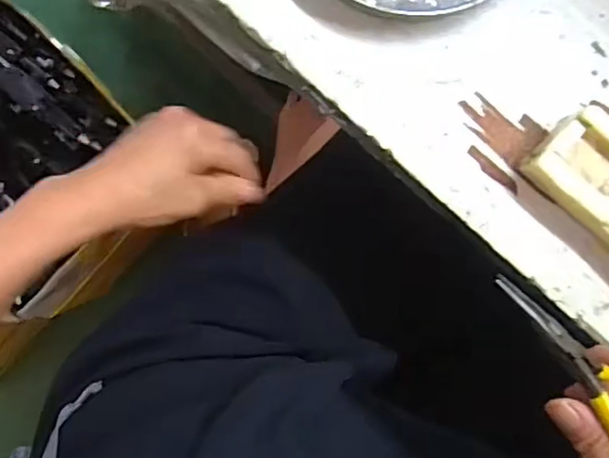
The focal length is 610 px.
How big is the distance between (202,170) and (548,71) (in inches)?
7.79

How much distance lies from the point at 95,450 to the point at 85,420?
0.04 metres

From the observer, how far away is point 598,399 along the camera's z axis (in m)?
0.30

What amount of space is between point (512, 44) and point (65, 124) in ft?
1.37

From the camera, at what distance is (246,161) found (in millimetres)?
380

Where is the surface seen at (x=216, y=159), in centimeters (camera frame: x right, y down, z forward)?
(-5.5, -4.2, 36.3)

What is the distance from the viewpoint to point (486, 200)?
1.119 feet

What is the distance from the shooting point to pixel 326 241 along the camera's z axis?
17.93 inches

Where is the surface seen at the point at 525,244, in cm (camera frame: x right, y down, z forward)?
(11.5, 0.7, 34.1)

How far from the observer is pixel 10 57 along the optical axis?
56.3 cm

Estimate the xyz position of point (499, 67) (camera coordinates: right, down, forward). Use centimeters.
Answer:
(10.3, -8.8, 34.2)

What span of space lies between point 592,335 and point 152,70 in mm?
908

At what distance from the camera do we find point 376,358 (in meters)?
0.43

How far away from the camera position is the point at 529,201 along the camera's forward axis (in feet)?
1.13

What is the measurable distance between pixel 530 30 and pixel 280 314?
0.23 meters

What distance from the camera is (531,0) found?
345 millimetres

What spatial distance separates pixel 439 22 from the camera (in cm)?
34.4

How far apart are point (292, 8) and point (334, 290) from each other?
0.670 feet
